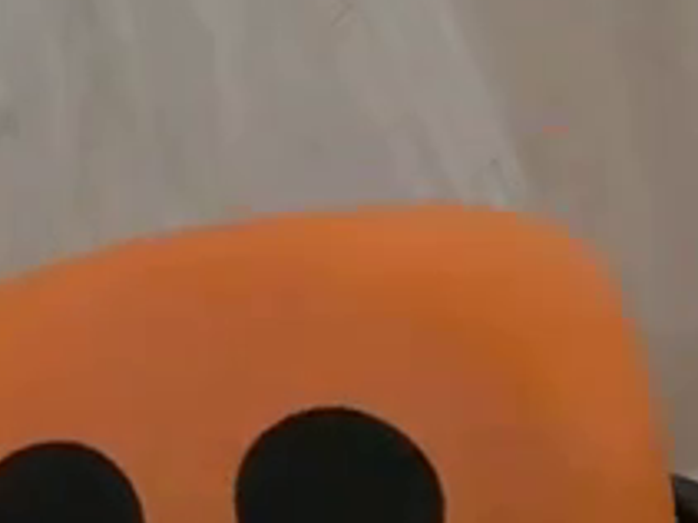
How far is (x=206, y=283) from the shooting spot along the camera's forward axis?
89mm

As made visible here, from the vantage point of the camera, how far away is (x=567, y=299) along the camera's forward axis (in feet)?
0.288

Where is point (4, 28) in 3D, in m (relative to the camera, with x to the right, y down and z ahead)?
(-0.053, -0.036, 0.161)

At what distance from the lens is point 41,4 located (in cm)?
16.1

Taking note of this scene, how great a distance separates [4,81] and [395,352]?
3.90 inches

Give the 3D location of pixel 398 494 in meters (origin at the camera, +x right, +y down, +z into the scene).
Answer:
(0.004, 0.018, 0.083)

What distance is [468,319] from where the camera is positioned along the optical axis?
0.282 feet

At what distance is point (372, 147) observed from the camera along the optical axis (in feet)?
0.520

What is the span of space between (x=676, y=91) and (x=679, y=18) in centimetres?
1.0

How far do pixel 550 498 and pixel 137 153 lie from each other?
9.4cm

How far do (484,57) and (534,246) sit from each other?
7.6 centimetres

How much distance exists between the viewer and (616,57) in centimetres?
16.1

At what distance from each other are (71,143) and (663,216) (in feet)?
0.279

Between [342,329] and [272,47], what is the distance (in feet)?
0.274

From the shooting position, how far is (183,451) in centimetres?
8.6

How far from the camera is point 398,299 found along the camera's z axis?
0.284 ft

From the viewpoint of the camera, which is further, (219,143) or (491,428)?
(219,143)

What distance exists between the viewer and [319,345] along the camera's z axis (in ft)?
0.283

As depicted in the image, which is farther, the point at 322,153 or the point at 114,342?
the point at 322,153

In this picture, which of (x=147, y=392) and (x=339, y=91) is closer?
(x=147, y=392)

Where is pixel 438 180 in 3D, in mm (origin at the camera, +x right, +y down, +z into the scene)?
(12, -11, 158)
